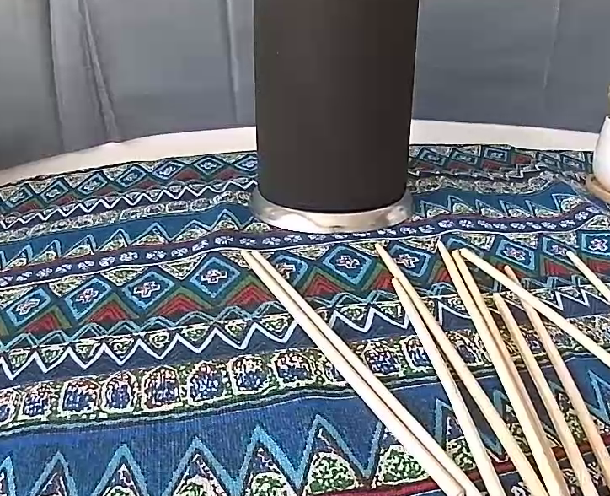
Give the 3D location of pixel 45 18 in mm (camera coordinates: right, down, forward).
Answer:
(-296, -281, 508)

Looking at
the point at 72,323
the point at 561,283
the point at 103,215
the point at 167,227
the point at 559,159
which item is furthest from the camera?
the point at 559,159

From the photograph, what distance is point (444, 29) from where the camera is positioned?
0.578m

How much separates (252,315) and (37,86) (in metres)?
0.477

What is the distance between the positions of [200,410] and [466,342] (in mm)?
120

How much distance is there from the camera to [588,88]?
2.061 feet

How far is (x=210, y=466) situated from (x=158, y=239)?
199 mm

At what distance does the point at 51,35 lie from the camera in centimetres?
51.8

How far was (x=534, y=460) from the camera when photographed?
0.157m

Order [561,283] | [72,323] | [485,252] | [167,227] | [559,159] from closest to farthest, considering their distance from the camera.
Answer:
1. [72,323]
2. [561,283]
3. [485,252]
4. [167,227]
5. [559,159]

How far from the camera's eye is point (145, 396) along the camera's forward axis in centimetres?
19.3

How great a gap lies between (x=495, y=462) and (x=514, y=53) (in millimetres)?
584

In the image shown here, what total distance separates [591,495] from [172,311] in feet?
0.669

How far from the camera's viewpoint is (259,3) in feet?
1.004

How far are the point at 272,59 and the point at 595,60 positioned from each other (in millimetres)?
532

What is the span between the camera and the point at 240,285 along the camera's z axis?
0.271 m

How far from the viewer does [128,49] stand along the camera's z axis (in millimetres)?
543

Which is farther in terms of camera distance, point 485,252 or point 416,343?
point 485,252

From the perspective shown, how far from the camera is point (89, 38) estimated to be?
52.8 centimetres

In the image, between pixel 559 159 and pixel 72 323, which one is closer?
pixel 72 323

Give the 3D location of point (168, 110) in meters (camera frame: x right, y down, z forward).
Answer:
(-0.159, -0.166, 0.583)

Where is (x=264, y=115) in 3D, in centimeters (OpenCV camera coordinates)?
(-2.7, -8.8, 33.4)

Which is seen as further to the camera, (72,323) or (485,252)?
(485,252)
